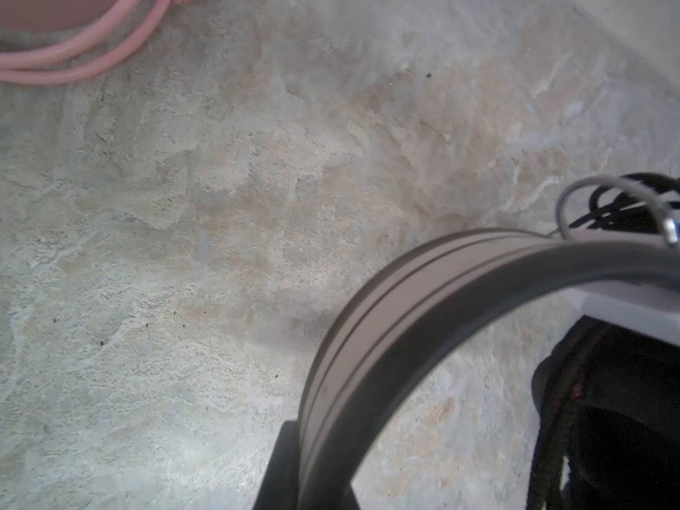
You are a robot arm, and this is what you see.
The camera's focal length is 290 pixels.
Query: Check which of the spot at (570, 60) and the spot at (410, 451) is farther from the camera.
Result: spot at (570, 60)
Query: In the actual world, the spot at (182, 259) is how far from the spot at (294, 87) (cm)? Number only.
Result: 13.7
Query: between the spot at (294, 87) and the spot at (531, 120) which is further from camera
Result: spot at (531, 120)
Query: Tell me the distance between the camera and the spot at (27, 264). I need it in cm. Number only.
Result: 13.5
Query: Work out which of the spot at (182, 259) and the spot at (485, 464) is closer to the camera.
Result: spot at (182, 259)
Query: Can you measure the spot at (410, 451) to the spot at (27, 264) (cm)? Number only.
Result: 29.5
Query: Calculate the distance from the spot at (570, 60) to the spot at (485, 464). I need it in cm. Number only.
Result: 38.6
